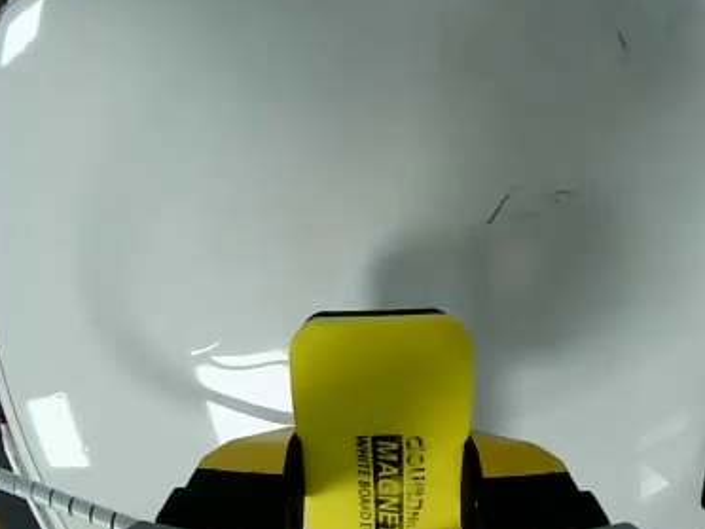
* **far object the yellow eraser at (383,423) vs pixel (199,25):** pixel (199,25)
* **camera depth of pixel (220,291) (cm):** 17.6
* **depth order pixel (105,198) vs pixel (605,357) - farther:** pixel (105,198)
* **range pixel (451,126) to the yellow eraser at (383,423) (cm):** 13.0
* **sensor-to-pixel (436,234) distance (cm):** 16.7
